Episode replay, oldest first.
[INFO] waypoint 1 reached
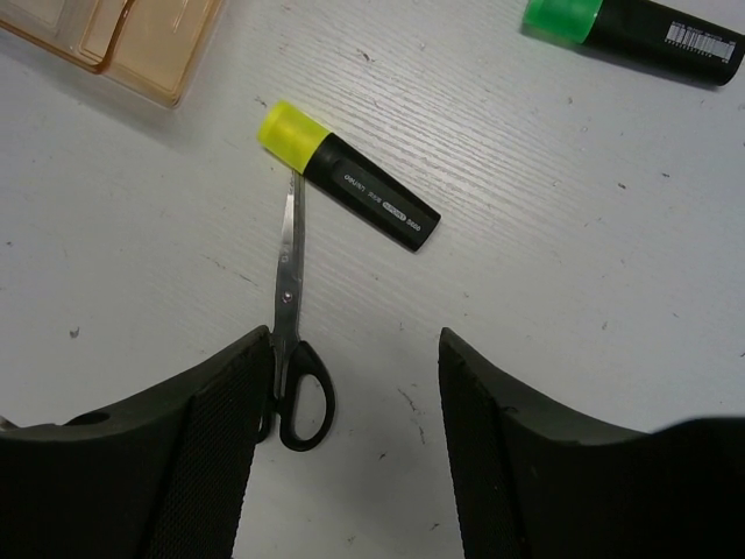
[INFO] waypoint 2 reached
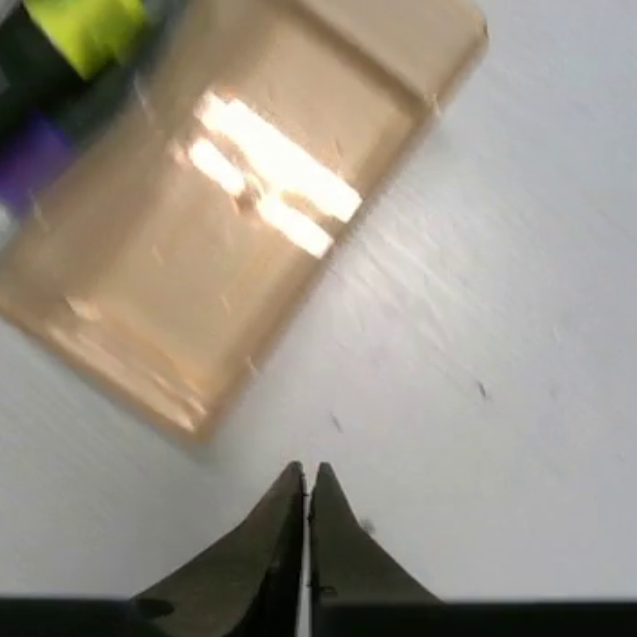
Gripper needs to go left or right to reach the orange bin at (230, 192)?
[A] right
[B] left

[B]

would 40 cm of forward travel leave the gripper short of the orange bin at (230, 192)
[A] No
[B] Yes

[A]

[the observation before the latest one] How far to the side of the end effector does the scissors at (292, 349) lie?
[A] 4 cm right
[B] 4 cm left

[B]

